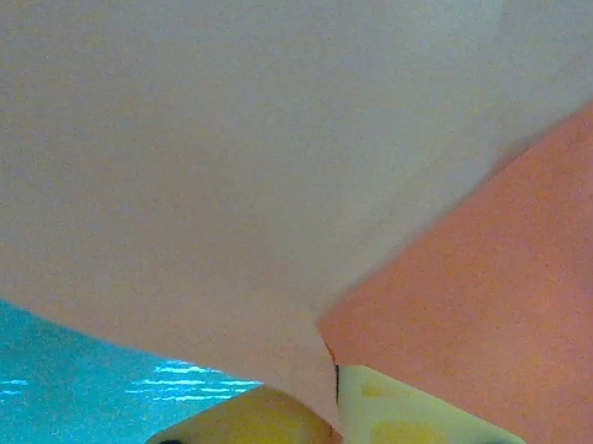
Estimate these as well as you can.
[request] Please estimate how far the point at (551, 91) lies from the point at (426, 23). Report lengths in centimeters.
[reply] about 4.9 cm
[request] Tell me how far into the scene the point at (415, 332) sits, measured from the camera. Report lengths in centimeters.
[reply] about 14.3 cm
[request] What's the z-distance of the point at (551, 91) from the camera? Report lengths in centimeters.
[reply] about 14.3 cm
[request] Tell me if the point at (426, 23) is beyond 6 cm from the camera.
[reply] yes
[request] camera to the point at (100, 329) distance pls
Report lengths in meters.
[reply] about 0.116 m
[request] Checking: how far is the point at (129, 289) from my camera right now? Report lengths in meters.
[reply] about 0.118 m
